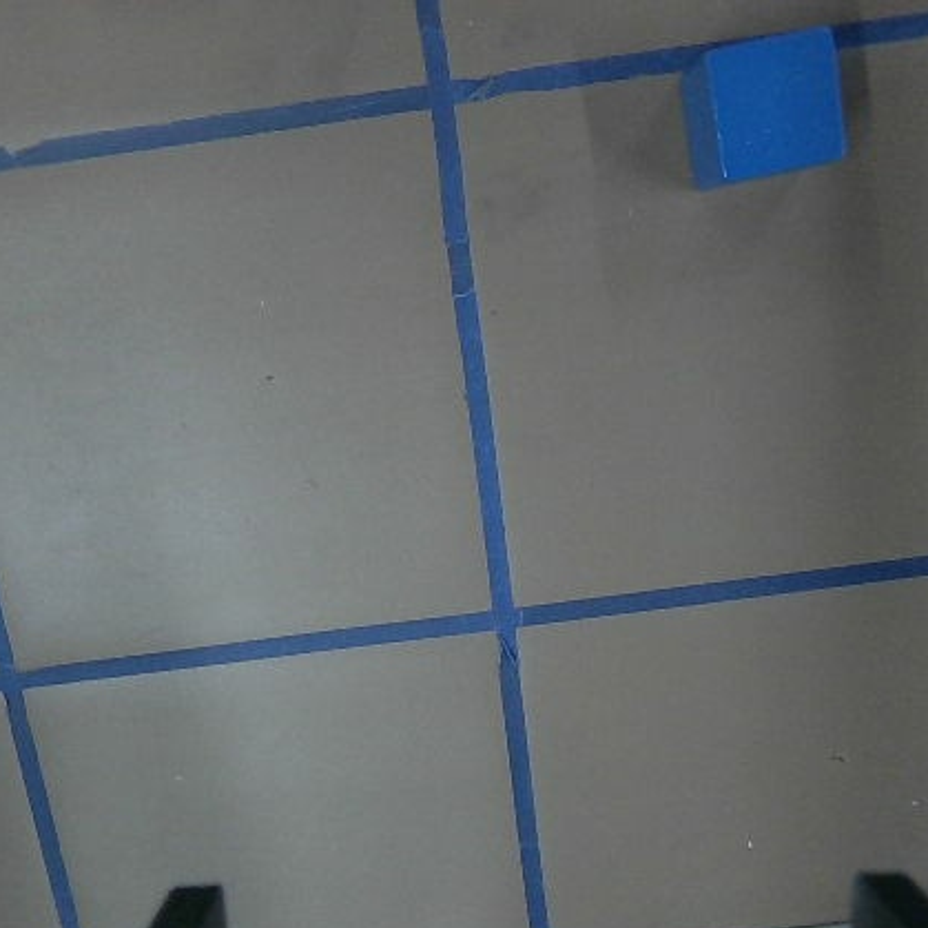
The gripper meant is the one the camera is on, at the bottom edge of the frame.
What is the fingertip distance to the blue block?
13 inches
